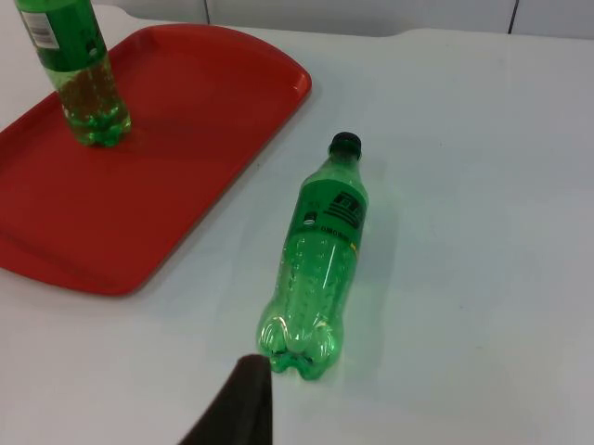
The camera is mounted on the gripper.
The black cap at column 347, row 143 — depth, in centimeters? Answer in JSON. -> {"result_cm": 52.9}
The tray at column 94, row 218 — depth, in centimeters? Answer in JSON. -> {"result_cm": 53.4}
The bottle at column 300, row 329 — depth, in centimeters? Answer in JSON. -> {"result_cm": 40.0}
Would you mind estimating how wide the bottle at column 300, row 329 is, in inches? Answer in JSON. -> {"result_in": 2.3}
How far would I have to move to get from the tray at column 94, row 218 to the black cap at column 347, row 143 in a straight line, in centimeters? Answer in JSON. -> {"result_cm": 24.8}
